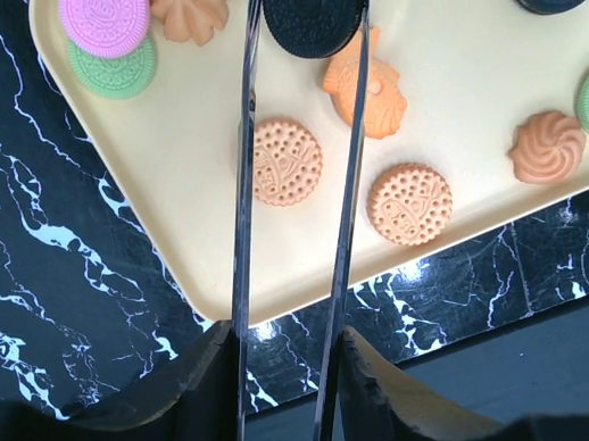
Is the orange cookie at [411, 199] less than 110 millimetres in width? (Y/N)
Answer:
Y.
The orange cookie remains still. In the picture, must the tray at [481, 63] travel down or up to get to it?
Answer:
Down.
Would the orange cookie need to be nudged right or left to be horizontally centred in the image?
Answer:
Left.
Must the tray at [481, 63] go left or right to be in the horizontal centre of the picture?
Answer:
Left.
